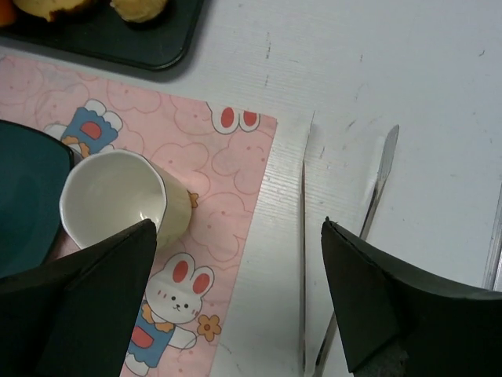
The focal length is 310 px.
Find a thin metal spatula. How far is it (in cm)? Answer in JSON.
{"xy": [391, 140], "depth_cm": 33.0}
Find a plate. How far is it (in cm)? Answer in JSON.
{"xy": [35, 160], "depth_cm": 33.7}
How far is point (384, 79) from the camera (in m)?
0.34
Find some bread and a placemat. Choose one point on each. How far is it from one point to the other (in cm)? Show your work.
Bread: at (133, 11), depth ≈ 34.4 cm
Placemat: at (212, 145), depth ≈ 34.3 cm
Offset in the image plane ≈ 17.7 cm
Depth offset = 34.4 - 34.3 = 0.1 cm
Total distance = √(offset in the image plane² + depth offset²) = √(17.7² + 0.1²) = 17.7 cm
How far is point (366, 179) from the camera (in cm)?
32.6
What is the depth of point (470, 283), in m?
0.30
